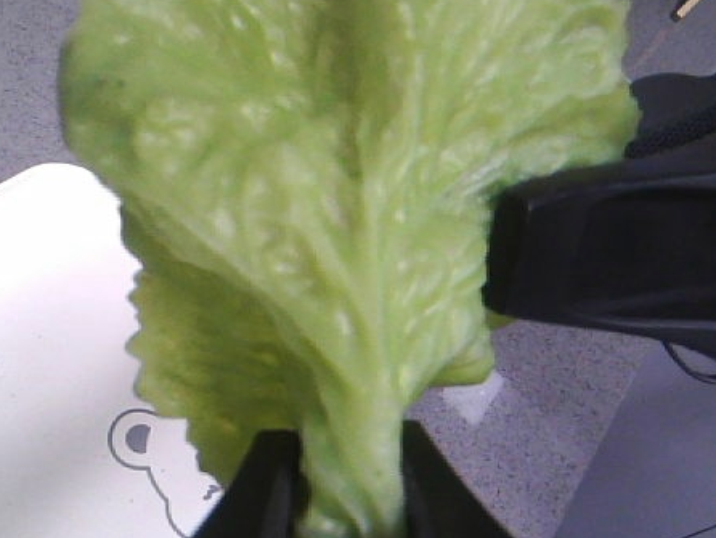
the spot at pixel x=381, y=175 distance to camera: 0.11 metres
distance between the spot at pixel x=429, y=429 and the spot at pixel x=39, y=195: 0.30 metres
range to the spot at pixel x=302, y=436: 0.11 metres
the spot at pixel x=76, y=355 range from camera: 0.45 metres
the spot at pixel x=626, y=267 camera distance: 0.15 metres
